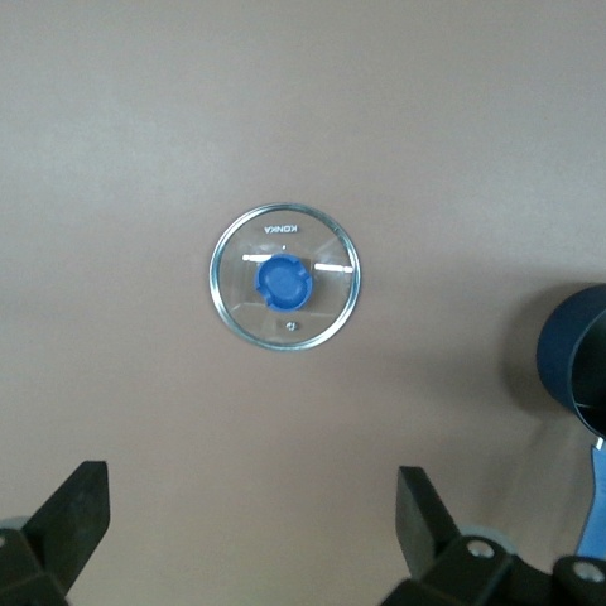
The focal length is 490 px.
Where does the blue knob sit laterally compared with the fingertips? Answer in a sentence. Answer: I'd say 0.01 meters right.
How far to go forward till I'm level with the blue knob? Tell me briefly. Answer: Looks like 0.36 meters.
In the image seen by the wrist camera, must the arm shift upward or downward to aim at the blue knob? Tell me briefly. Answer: Up in the wrist-cam view.
